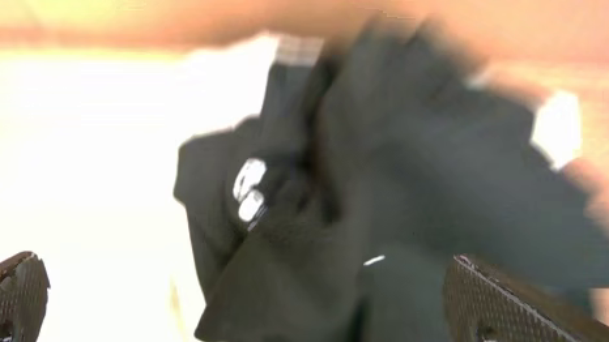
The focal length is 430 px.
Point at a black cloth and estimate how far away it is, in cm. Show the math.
Location: (380, 116)
Edge pixels: (195, 264), (530, 147)
Apparent size = sqrt((530 - 195)^2 + (264 - 147)^2) = 355 px
Real size: about 23.1 cm
Depth = focal length * real size / apparent size = 430 * 23.1 / 355 = 28.0 cm
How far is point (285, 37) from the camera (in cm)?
38.2
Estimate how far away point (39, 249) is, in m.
0.326
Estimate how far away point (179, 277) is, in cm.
33.1
